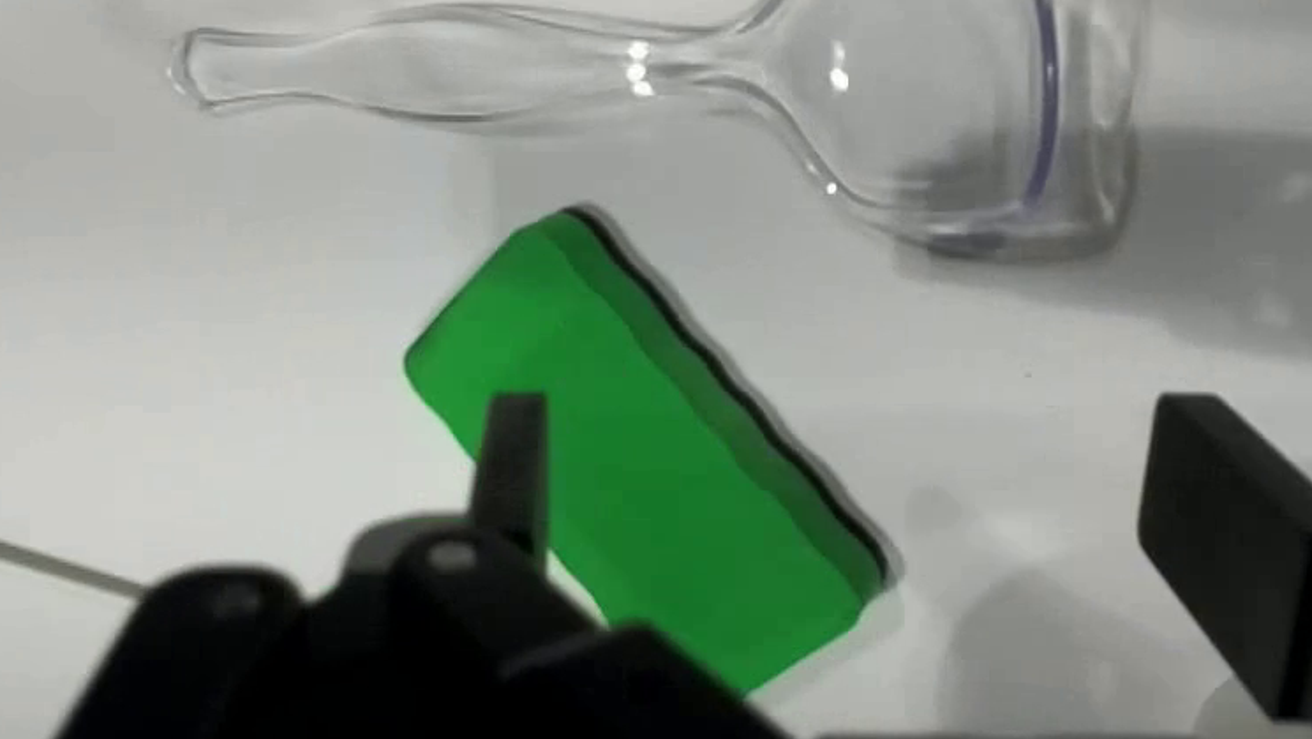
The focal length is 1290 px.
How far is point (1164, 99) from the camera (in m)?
0.213
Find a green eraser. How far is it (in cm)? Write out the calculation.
Position in the image: (708, 538)
Edges: (478, 271), (807, 656)
Size in pixels = sqrt((807 - 478)^2 + (656 - 271)^2) = 506 px
Real size ≈ 10.3 cm
Depth = focal length * real size / size in pixels = 1290 * 10.3 / 506 = 26.3 cm
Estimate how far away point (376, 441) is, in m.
0.321
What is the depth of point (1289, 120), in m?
0.205
